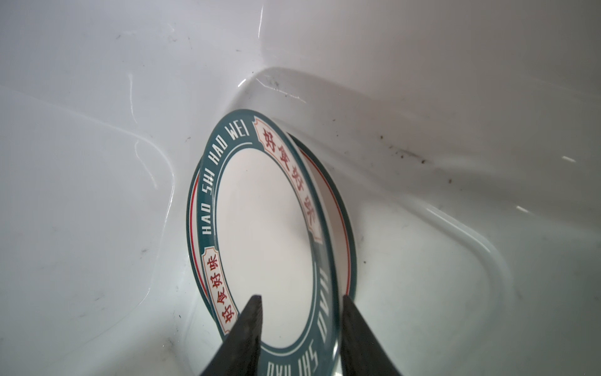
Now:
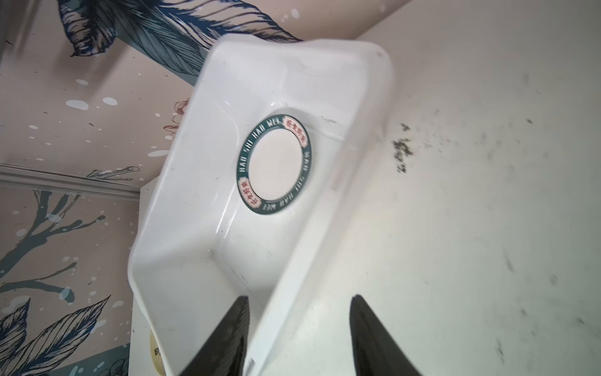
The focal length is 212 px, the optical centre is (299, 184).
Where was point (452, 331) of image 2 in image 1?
out of view
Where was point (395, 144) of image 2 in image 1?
out of view
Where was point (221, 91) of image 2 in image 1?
[63, 69]
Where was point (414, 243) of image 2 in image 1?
out of view
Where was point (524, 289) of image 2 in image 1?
out of view
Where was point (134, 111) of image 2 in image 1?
out of view
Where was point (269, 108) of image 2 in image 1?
[234, 94]
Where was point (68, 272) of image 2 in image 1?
out of view
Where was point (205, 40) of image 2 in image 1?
out of view
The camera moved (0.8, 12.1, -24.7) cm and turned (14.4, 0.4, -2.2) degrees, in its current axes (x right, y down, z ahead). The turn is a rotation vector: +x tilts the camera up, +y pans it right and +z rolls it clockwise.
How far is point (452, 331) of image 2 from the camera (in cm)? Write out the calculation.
Same point in image 1: out of view, so can't triangulate
Depth by eye ≈ 23.8 cm
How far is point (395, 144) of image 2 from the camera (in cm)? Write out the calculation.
Same point in image 1: out of view, so can't triangulate
Depth by eye ≈ 30.5 cm
